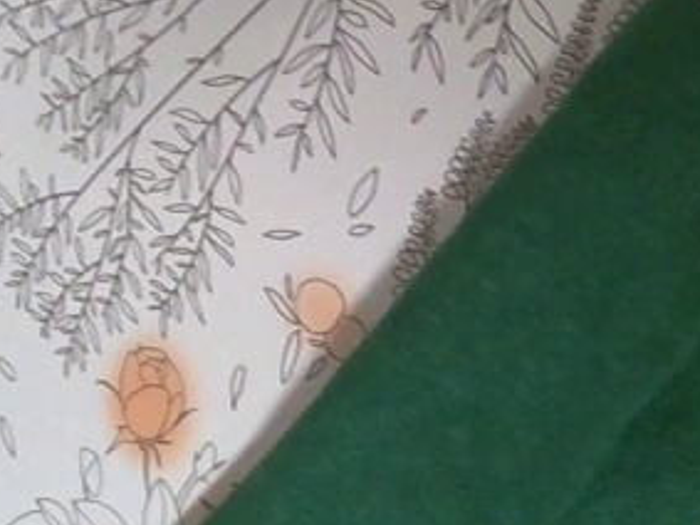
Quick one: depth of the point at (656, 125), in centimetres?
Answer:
Close to 12.2 cm.
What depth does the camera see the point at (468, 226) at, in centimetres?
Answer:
I'd say 14.1 cm.
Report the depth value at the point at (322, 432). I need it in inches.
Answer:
That's 6.2 in.
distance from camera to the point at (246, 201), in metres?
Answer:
Somewhere near 0.173 m.
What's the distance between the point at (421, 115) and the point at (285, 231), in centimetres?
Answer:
roughly 3.3 cm
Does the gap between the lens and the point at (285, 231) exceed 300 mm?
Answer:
no
